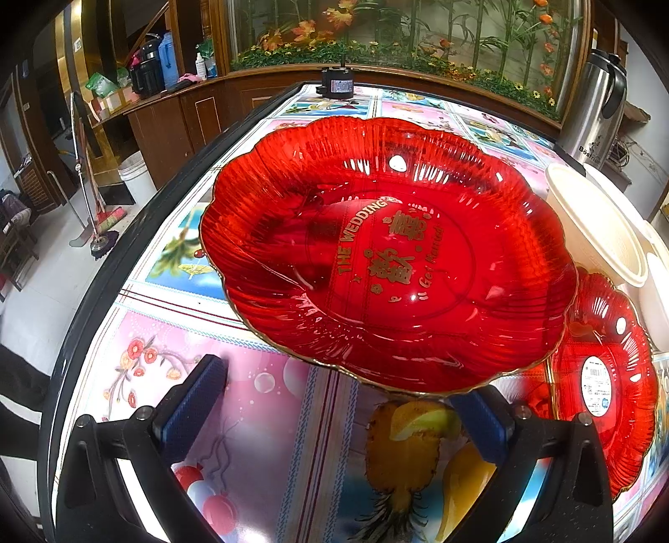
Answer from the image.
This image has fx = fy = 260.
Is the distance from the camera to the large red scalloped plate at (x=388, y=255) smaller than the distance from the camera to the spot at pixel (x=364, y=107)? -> Yes.
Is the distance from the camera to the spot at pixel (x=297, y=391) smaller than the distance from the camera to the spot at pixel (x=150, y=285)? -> Yes.
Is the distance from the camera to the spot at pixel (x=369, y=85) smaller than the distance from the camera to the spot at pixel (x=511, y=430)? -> No.
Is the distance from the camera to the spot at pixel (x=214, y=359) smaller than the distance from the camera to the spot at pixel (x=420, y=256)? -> Yes.
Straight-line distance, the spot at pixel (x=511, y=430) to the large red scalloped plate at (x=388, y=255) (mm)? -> 117
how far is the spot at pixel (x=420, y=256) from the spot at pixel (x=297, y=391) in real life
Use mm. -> 105
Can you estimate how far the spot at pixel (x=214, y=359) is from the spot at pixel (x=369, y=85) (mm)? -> 577
